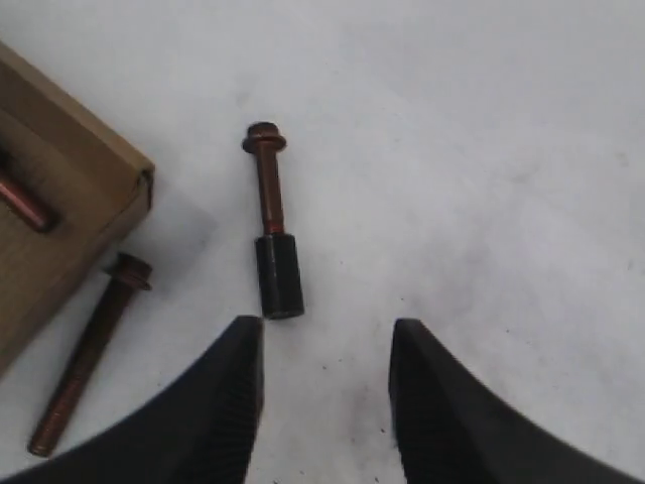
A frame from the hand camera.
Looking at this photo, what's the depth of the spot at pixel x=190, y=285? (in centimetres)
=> Around 20.5 centimetres.
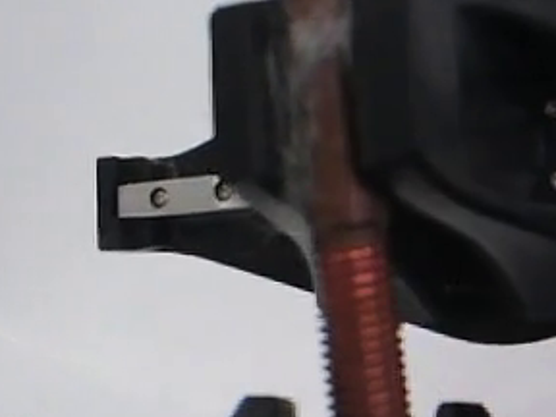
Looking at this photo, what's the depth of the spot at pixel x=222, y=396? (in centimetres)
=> Around 79.0 centimetres.
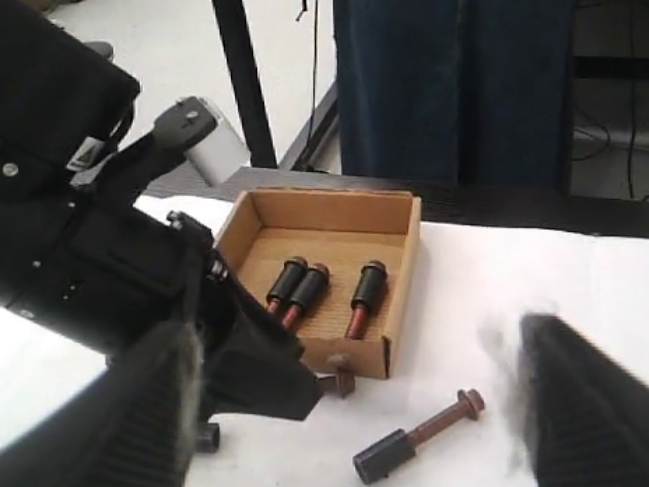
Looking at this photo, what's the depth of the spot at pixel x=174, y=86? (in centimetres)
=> Around 243.3 centimetres.
